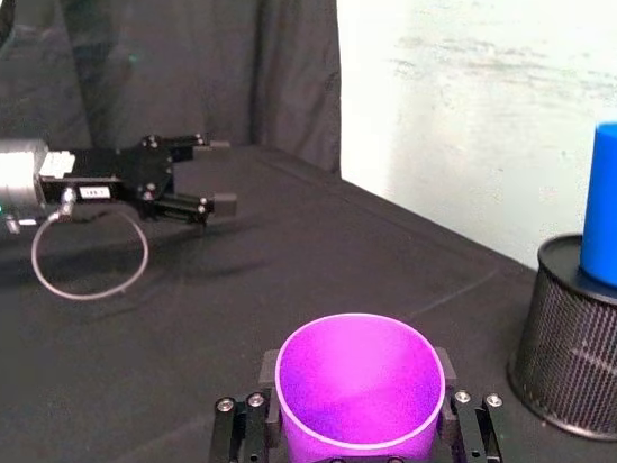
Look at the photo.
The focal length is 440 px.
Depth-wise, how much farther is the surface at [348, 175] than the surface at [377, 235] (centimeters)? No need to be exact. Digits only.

69

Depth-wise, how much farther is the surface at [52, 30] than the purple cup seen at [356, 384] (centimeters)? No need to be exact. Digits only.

49

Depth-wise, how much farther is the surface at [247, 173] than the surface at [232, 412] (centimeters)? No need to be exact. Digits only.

59

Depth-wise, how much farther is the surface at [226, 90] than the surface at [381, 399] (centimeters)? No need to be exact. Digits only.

66

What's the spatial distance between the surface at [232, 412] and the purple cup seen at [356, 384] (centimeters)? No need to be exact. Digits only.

5

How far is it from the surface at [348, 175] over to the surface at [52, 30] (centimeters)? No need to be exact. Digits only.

75

